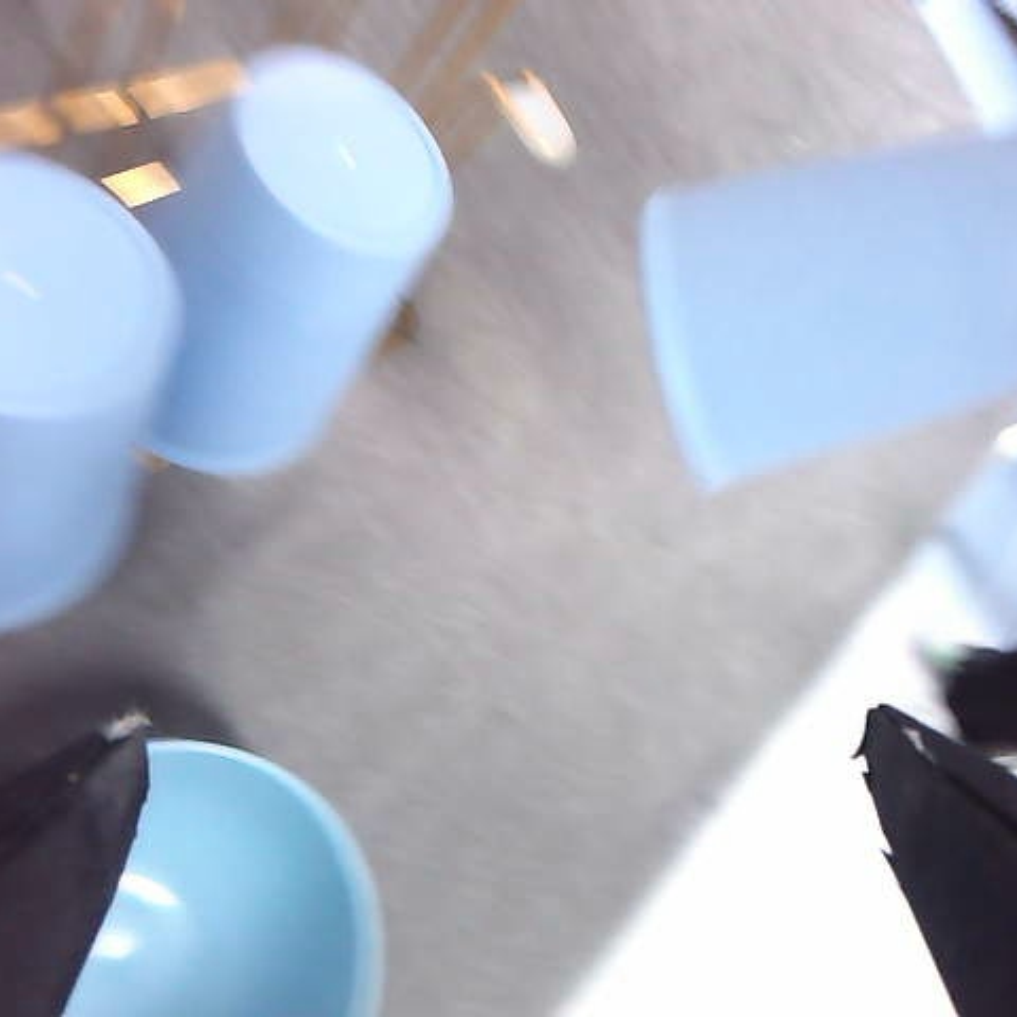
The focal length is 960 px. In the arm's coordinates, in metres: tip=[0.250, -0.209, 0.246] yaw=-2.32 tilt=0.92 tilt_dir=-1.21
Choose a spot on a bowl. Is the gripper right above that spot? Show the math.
Bowl: at (240, 893)
Where the gripper would land: (160, 870)
Offset right in the picture: about 0.023 m
Offset up in the picture: about -0.006 m
Picture right, in the arm's axes = (cos(yaw), sin(yaw)) = (cos(-2.32), sin(-2.32)) = (-0.681, -0.732)
Picture up, in the arm's axes = (-sin(yaw), cos(yaw)) = (0.732, -0.681)
Move = offset right * picture right + offset up * picture up = 0.023 * (-0.681, -0.732) + (-0.006) * (0.732, -0.681) = (-0.020, -0.013) m
Target = tip + move = (0.250, -0.209) + (-0.020, -0.013) = (0.230, -0.222) m
Length of the move = sqrt((-0.020)^2 + (-0.013)^2) = 0.024 m
Lined up (within 0.02 m)? 0.024 >= 0.02, so no
